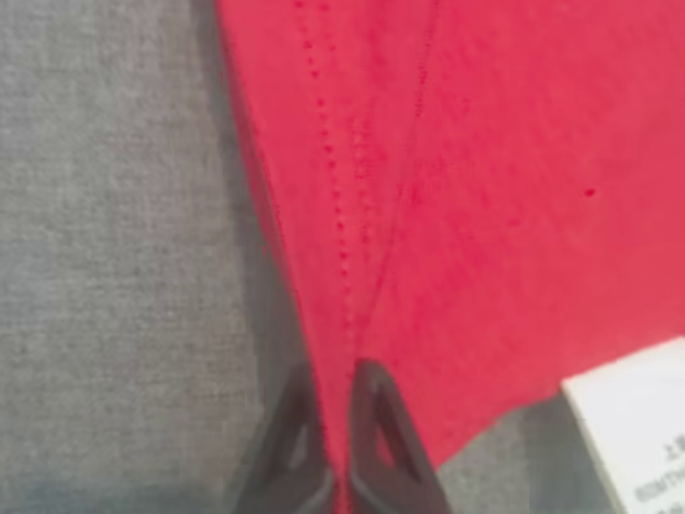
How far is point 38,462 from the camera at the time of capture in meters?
0.101

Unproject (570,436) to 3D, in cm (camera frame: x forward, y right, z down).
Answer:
(12.5, 4.4, 3.5)

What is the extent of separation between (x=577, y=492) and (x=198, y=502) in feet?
0.234

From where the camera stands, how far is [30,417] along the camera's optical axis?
10.1cm

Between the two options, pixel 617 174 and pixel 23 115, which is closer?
pixel 23 115

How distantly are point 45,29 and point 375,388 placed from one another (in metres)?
0.076

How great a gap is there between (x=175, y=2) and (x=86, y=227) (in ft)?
0.131

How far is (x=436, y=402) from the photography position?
0.110 m

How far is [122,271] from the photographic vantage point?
106 millimetres

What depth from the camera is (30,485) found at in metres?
0.100

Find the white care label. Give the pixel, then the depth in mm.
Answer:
(666, 450), 108 mm

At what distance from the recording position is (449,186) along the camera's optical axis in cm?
11.8

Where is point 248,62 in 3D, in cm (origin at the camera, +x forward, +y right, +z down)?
(11.0, -1.5, -3.0)

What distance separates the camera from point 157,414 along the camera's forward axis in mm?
106

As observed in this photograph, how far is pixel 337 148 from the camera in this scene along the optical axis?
4.33 inches

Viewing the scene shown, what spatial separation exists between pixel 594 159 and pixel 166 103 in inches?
3.01

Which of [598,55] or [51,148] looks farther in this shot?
[598,55]
